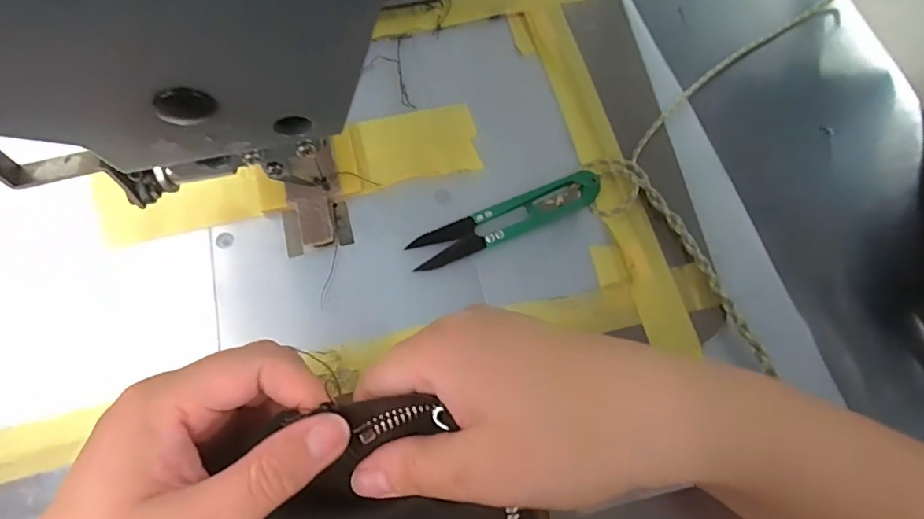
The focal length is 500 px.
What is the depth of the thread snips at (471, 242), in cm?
26.3
